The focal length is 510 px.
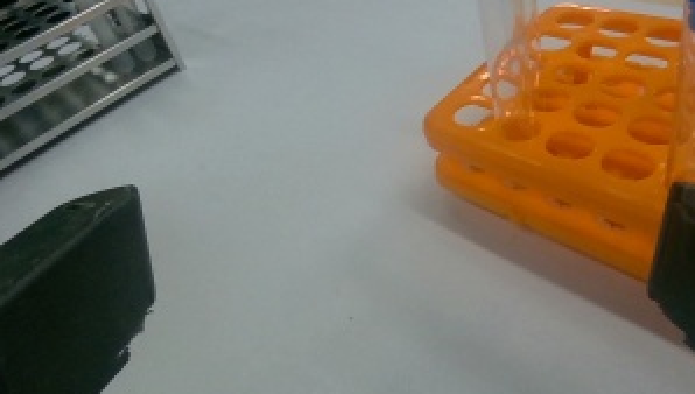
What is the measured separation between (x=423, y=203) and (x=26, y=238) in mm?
205

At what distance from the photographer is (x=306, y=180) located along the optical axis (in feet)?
0.955

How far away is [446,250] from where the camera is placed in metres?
0.233

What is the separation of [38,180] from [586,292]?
34.8 cm

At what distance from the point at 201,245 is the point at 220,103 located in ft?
0.461

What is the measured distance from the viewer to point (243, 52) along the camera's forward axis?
0.427m

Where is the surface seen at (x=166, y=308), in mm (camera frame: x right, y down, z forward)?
(-87, 54, 246)

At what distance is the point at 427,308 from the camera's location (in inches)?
8.39

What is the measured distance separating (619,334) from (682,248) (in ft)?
0.424

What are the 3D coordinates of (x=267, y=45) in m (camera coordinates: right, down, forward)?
(-0.067, -0.127, 0.427)

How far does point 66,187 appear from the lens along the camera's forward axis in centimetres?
34.0

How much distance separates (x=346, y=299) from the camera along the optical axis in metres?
0.226

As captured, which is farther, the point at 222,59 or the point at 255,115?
the point at 222,59

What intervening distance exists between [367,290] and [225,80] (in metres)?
0.242

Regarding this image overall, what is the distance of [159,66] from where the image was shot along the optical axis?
41.6 centimetres

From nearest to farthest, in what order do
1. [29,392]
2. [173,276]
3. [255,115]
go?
[29,392], [173,276], [255,115]

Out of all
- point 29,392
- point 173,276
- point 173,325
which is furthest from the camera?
point 173,276

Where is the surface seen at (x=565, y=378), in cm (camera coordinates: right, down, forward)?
(7.9, 6.6, 17.9)

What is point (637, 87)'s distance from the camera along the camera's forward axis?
21.4cm

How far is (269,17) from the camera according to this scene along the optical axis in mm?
467

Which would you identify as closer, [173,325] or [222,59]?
[173,325]

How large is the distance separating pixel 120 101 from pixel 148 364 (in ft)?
0.848
